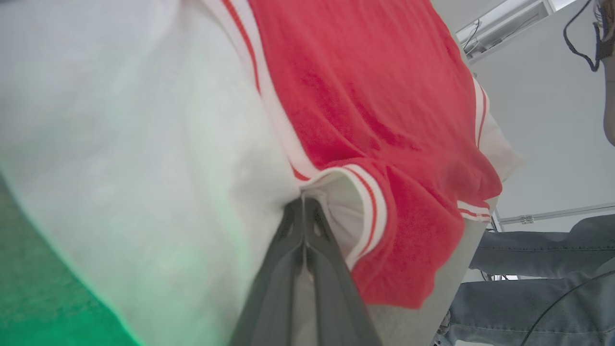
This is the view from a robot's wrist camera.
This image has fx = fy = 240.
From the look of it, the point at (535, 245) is 73 centimetres from the camera.
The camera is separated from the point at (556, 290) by 48 centimetres.
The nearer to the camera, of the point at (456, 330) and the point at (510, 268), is the point at (456, 330).
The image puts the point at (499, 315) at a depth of 52 centimetres.
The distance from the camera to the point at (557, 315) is 46 centimetres.
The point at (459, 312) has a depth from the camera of 58 centimetres.
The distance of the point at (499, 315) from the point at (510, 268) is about 36 centimetres.
